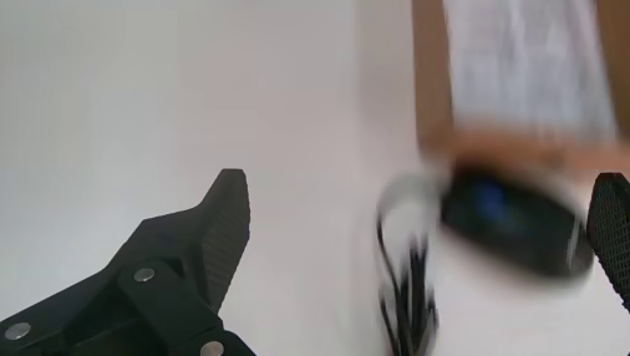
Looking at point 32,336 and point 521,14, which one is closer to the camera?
point 32,336

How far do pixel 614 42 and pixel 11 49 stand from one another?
406 mm

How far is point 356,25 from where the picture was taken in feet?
1.193

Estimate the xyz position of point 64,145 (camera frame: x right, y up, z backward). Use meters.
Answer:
(-0.135, 0.018, -0.315)

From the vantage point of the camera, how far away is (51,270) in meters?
0.295

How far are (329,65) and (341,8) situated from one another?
1.82 inches

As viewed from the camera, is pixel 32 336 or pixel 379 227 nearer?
pixel 32 336

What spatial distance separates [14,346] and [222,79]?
0.860 feet

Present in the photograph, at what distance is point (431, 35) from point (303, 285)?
0.177 meters

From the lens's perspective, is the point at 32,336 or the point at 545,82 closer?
the point at 32,336

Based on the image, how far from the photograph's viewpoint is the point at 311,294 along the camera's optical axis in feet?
1.012

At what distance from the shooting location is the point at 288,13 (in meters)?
0.359

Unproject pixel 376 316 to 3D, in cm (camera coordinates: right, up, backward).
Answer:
(3.6, -7.9, -31.0)

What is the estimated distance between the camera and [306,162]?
1.085ft

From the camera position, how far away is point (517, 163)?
1.093 ft

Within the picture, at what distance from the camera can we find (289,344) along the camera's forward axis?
0.981 ft

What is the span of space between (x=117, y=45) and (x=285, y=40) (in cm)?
9.9

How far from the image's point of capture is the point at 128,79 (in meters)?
0.331

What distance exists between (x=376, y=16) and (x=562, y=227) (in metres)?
0.186

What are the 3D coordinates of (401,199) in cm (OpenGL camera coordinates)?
(5.4, -1.3, -33.3)

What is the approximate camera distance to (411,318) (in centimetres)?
31.3
